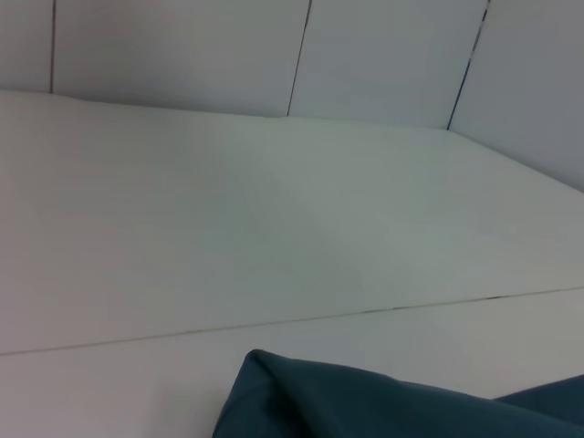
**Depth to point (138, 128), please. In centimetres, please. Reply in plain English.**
That's 78 centimeters.

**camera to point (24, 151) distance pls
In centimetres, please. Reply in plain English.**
That's 62 centimeters.

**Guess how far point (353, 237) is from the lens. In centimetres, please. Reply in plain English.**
Point (353, 237) sits about 57 centimeters away.

